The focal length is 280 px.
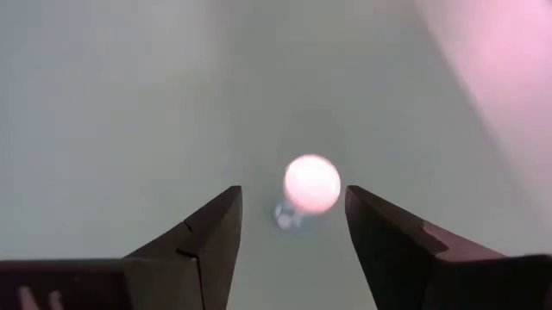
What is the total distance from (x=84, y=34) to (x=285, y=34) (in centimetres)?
16.8

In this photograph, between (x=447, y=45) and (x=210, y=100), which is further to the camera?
(x=447, y=45)

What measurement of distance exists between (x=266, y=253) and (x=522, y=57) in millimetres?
324

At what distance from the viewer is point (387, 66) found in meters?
0.255

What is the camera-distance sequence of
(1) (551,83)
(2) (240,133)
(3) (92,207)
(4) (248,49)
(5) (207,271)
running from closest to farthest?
(5) (207,271) < (3) (92,207) < (2) (240,133) < (4) (248,49) < (1) (551,83)

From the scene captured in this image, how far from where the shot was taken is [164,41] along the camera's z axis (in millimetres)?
233

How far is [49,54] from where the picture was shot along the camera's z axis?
0.700 ft

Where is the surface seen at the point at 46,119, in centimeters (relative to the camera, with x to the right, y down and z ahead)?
(-15.5, -2.4, 19.0)

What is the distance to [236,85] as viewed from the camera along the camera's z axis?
0.732 feet

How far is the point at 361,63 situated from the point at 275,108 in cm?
9.6

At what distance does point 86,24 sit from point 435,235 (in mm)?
283

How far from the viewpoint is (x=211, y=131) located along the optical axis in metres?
0.203

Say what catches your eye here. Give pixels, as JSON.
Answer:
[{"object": "pale blue bottle", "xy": [310, 182]}]

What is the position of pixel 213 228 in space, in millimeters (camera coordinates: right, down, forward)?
(-15, 19, 71)

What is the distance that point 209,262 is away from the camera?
6.5 cm

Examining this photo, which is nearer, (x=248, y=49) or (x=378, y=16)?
(x=248, y=49)

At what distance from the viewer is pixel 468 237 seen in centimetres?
19.2

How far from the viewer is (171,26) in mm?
242
